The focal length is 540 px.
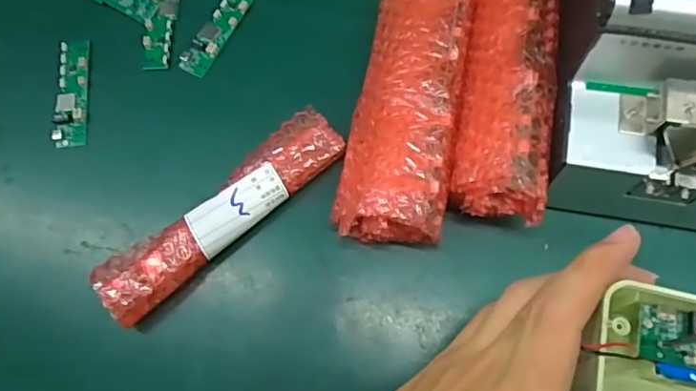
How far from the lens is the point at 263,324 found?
0.377 metres

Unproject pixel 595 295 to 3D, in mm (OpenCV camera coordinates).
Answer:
(88, 35, 189)

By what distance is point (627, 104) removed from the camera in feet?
1.022

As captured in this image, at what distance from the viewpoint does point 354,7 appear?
464mm

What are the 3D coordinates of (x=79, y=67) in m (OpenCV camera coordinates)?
(-0.215, -0.103, 0.435)

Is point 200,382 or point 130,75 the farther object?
point 130,75

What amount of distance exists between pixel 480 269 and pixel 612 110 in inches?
5.27

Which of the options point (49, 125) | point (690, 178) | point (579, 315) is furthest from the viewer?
point (49, 125)

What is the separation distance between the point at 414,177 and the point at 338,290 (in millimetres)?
102

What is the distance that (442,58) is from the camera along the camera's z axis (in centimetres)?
35.7

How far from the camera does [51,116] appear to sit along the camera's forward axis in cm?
42.1

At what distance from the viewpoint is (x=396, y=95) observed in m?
0.353

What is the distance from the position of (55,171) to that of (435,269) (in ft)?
0.961

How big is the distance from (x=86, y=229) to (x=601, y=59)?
1.213 feet

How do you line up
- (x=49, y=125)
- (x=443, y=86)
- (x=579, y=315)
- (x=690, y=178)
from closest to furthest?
(x=579, y=315)
(x=690, y=178)
(x=443, y=86)
(x=49, y=125)

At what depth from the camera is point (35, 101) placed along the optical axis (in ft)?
1.395

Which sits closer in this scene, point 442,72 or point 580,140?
point 580,140

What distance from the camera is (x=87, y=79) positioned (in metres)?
0.434

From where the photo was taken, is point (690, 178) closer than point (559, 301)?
No

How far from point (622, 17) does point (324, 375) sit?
278 mm

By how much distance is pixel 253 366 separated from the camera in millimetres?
371

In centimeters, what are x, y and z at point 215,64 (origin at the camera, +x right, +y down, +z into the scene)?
(-10.6, -10.5, 43.4)

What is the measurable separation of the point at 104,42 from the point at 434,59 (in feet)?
0.890
